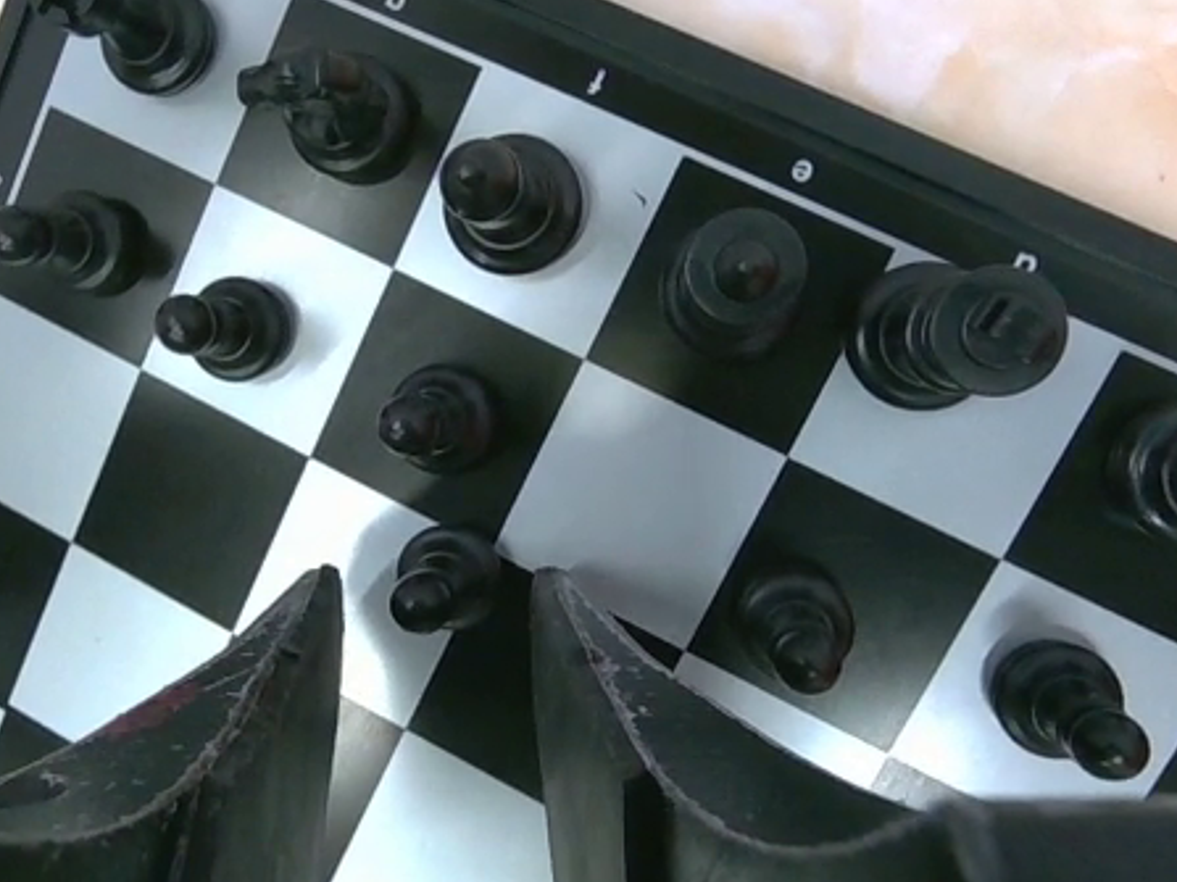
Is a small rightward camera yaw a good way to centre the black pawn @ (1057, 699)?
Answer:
Yes.
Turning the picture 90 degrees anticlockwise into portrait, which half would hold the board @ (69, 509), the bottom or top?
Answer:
Bottom.
